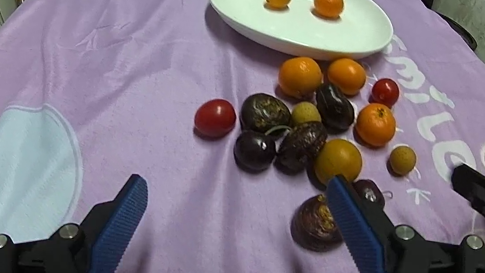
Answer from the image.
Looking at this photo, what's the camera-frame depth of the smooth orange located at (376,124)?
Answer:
0.206 m.
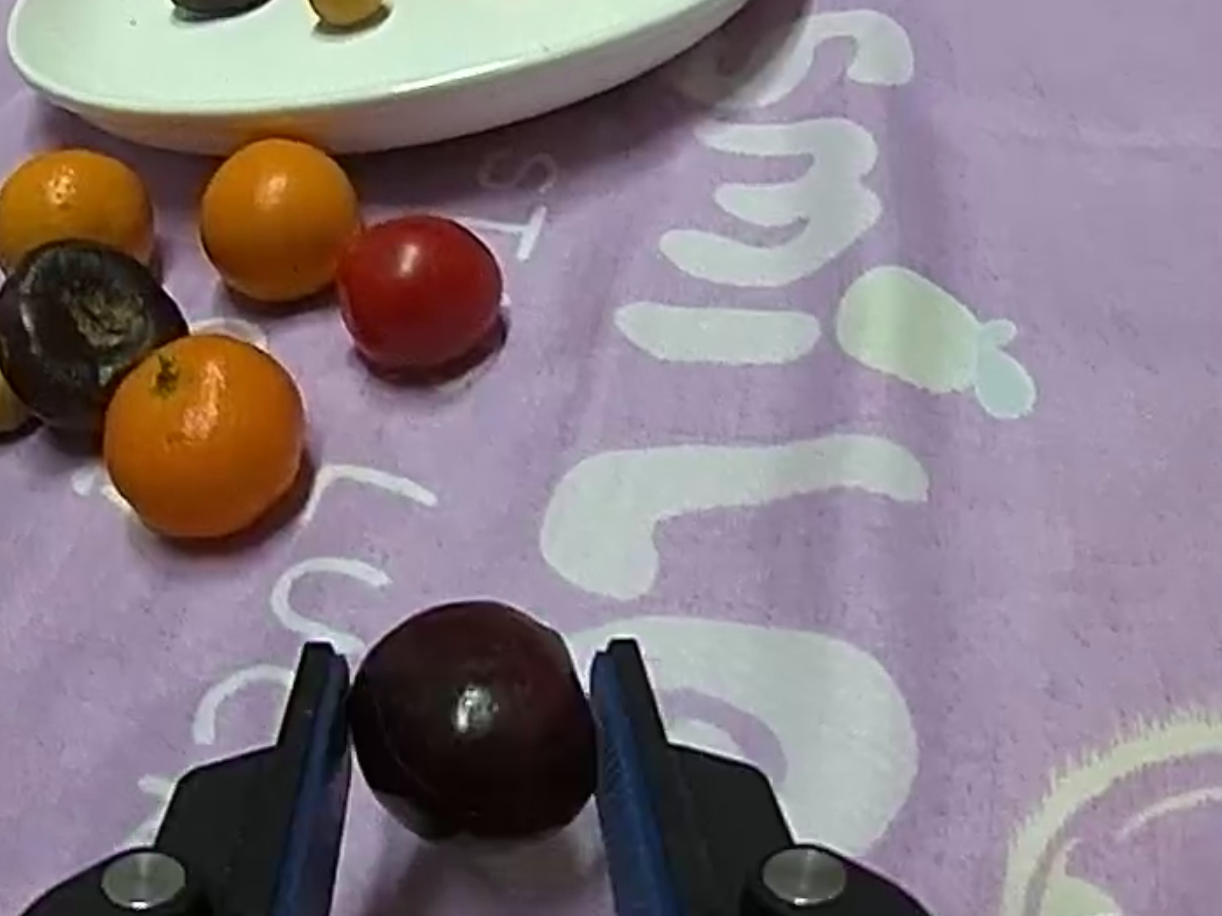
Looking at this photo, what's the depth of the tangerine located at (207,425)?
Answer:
0.182 m.
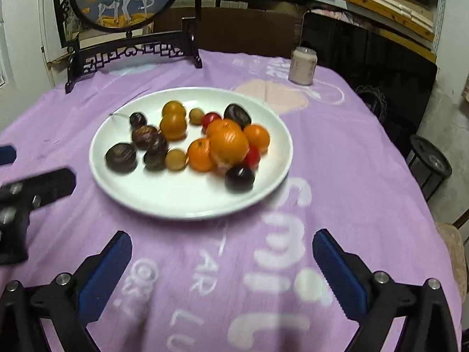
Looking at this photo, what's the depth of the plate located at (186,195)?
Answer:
0.229 m.
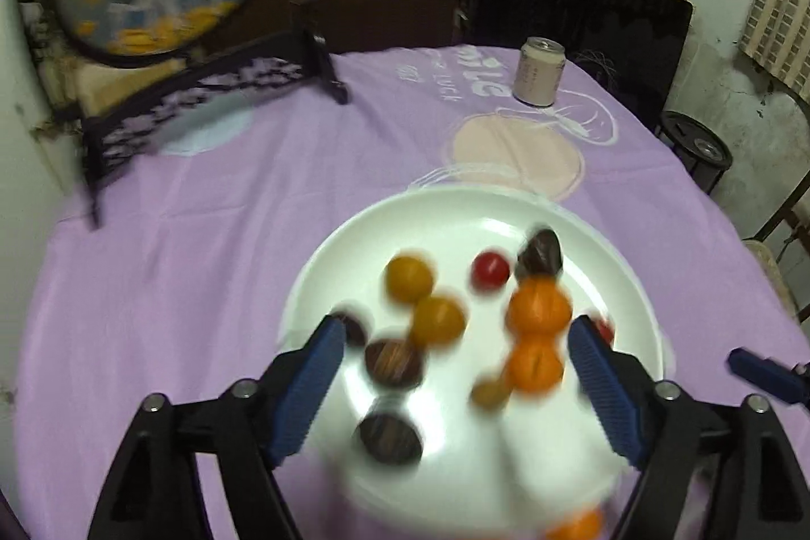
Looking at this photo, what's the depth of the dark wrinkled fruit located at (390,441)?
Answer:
0.160 m.
